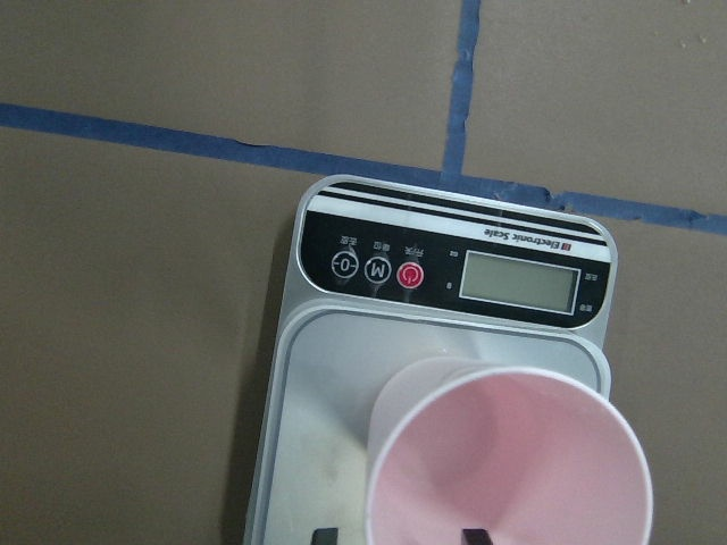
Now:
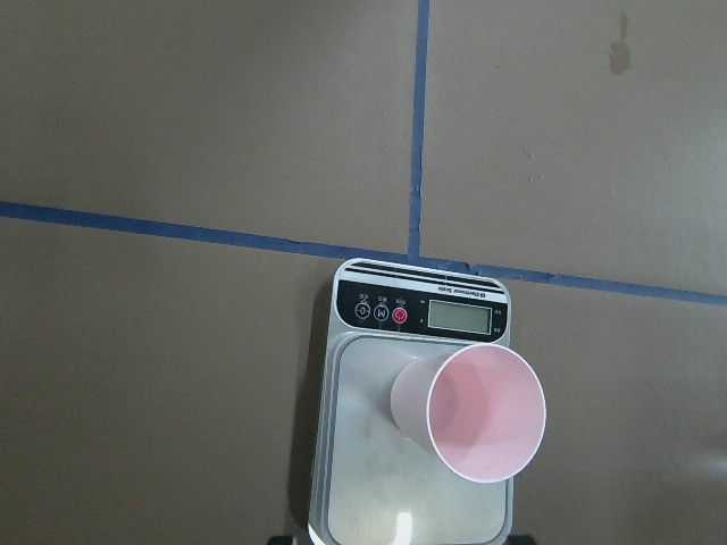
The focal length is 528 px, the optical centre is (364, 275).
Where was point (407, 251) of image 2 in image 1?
[440, 166]
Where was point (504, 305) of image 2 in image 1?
[605, 266]
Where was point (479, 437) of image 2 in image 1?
[520, 515]
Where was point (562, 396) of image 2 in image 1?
[692, 419]
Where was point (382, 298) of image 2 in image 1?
[381, 244]
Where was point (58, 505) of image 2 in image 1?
out of view
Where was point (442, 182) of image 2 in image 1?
[514, 44]
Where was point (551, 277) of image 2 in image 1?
[698, 219]
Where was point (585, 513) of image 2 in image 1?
out of view
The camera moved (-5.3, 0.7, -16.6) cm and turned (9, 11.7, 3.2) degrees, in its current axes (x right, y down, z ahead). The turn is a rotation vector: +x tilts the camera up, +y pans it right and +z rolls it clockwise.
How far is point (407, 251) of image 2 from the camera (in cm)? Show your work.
Match in image 1: (440, 166)
Lens distortion: small
With the camera's turn undone = (440, 166) rotated by (-9, -11.7, -3.2) degrees = (327, 250)
Shift in x = 327 - 407 = -80 px
Pixels from centre = 327 - 364 = -37 px
Depth = (focal length * move right - pixels from centre * move ahead) / shift = (528 * (-5.3) - (-37) * (-16.6)) / (-80) = (-2798.4 - 614.2) / (-80) = -3412.6 / (-80) = 42.7 cm
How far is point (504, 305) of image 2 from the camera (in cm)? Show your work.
Match in image 1: (605, 266)
Lens distortion: small
With the camera's turn undone = (605, 266) rotated by (-9, -11.7, -3.2) degrees = (487, 338)
Shift in y = 338 - 305 = 33 px
Pixels from centre = 338 - 275 = 63 px
Depth = (focal length * move down - pixels from centre * move ahead) / shift = (528 * 0.7 - 63 * (-16.6)) / 33 = (369.6 - (-1045.8)) / 33 = 1415.4 / 33 = 42.9 cm
